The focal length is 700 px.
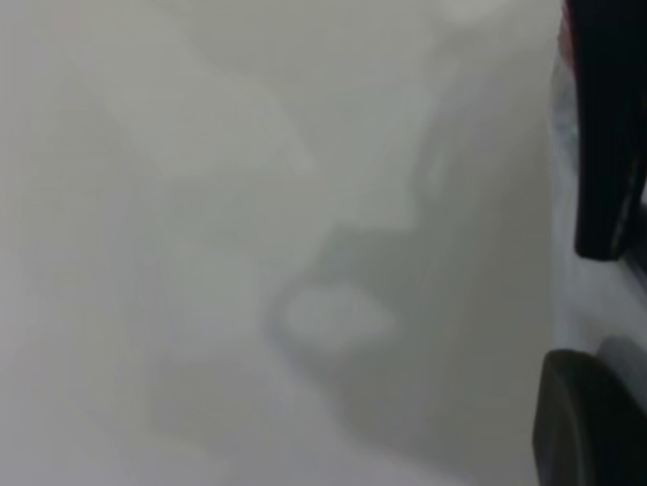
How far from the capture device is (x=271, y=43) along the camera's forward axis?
35.1cm

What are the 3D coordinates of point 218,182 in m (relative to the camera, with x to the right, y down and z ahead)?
(-0.047, -0.027, 0.315)

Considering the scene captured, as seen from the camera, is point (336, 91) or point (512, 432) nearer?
point (512, 432)

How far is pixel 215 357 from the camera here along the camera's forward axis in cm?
27.5

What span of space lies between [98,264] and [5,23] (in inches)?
6.56

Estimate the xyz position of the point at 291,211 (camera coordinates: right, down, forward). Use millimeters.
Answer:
(-14, -14, 302)

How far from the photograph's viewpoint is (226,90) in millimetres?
341

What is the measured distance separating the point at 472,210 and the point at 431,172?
0.085 ft

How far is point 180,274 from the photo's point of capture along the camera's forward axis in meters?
0.295

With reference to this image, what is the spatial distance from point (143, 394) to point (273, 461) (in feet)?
0.192

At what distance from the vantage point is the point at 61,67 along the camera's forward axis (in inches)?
14.34

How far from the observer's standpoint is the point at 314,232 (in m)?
0.296

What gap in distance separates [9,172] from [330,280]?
0.163 m

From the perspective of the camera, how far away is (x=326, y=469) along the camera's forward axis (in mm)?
247

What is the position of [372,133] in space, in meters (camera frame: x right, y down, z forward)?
(0.022, -0.050, 0.317)

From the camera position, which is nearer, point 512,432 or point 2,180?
point 512,432

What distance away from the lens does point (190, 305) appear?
28.7 centimetres

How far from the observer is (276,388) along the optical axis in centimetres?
26.5

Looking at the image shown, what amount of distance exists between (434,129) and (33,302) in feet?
0.614

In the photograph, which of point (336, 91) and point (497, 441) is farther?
point (336, 91)

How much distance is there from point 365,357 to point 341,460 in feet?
0.127
